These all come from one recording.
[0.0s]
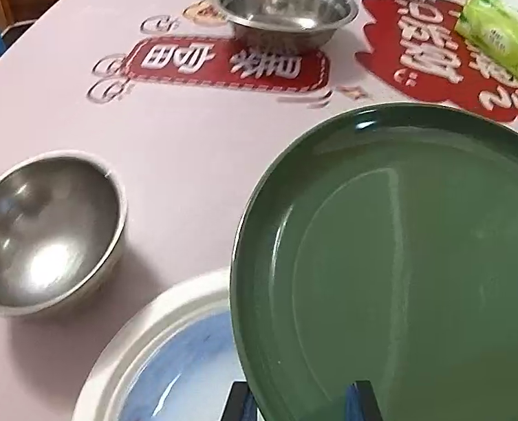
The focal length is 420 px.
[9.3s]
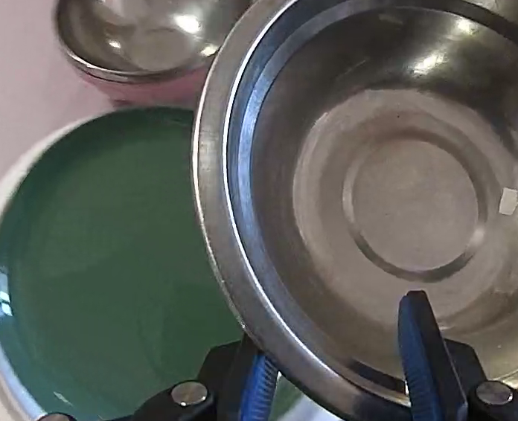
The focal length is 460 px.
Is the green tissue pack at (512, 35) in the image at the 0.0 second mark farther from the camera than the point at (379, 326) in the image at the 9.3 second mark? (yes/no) Yes.
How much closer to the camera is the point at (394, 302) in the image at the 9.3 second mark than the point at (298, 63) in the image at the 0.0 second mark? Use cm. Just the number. 27.2
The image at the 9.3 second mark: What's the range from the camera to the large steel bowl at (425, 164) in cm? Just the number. 15.5
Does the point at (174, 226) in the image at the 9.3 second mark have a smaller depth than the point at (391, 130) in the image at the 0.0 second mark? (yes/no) No.
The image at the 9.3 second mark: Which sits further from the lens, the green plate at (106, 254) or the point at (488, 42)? green plate at (106, 254)
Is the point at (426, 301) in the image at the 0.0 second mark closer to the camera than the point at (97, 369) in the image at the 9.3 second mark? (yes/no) Yes.
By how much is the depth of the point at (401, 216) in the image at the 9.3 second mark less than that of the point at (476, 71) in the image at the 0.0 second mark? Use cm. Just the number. 29.7
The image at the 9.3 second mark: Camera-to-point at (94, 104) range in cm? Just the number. 28.5
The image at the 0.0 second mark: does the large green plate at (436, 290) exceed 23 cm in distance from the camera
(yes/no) No.
